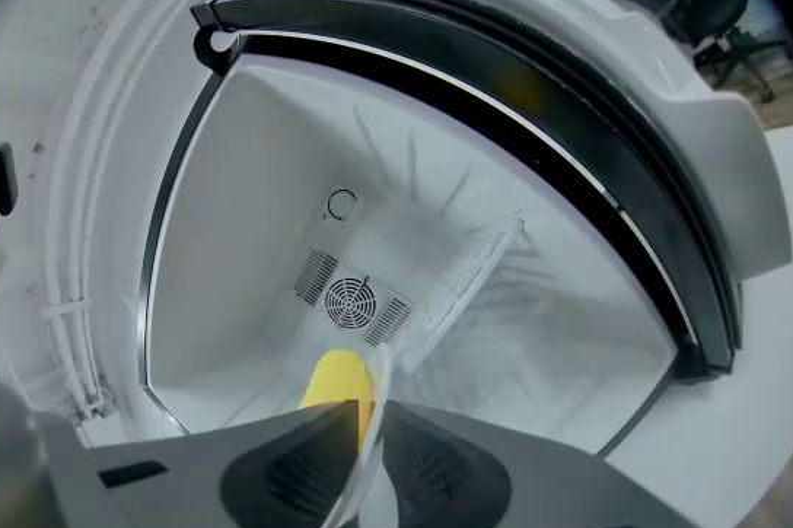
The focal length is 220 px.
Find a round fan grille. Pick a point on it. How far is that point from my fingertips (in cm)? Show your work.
Where the fingertips would meet: at (356, 394), depth ≈ 10.7 cm
Round fan grille: at (349, 299), depth ≈ 33.6 cm
Ahead = object depth − fingertip depth = 33.6 − 10.7 = 22.9 cm
Right of the fingertips ≈ -2.5 cm
Down from the fingertips ≈ -3.9 cm
Total distance = √(ahead² + right² + down²) = √(22.9² + (-2.5)² + (-3.9)²) = 23.4 cm
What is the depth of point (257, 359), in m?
0.349
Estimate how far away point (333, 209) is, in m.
0.317
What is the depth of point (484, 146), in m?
0.092
